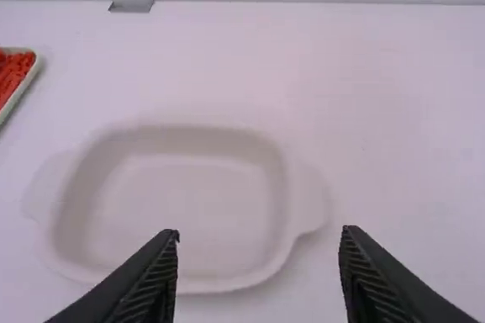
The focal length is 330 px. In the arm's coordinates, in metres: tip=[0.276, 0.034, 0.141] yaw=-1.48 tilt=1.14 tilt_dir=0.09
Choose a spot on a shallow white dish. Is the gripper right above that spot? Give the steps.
Shallow white dish: pixel (225, 183)
Going straight down, the gripper lands: below the image
Offset right in the image ≈ -0.035 m
Offset up in the image ≈ 0.119 m
Image right, in the arm's axes = (cos(yaw), sin(yaw)) = (cos(-1.48), sin(-1.48)) = (0.091, -0.996)
Image up, in the arm's axes = (-sin(yaw), cos(yaw)) = (0.996, 0.091)
Move = offset right × image right + offset up × image up = -0.035 × (0.091, -0.996) + 0.119 × (0.996, 0.091) = (0.115, 0.046) m
Target = tip + move = (0.276, 0.034) + (0.115, 0.046) = (0.391, 0.080) m
Distance to move = √(0.115² + 0.046²) = 0.124 m
Lined up (within 0.02 m)? 0.124 ≥ 0.02, so no
